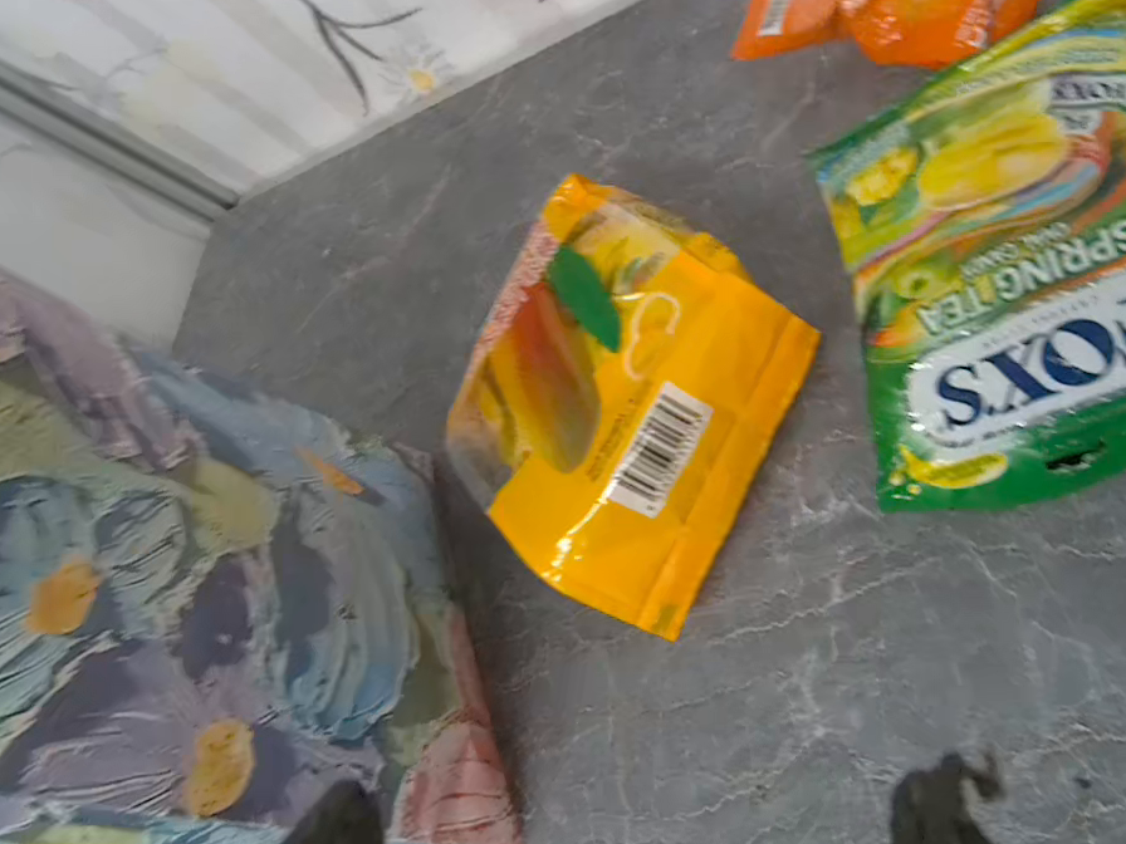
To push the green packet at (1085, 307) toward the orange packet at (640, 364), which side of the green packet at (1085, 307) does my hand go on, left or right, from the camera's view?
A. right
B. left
A.

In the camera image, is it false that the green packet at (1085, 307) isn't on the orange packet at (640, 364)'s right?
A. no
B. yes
B.

